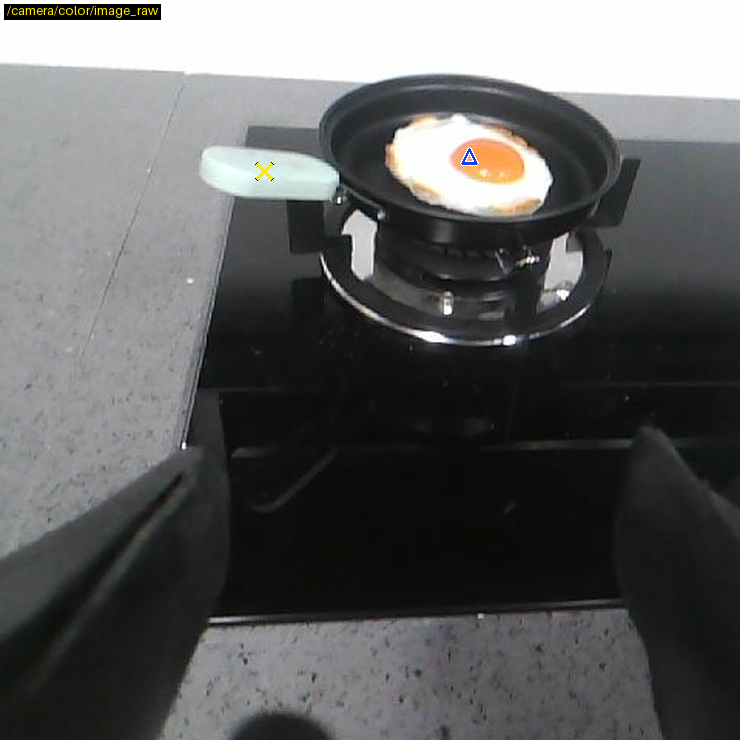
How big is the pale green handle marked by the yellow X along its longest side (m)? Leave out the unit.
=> 0.063
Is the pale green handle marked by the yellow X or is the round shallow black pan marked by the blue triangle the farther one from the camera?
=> round shallow black pan
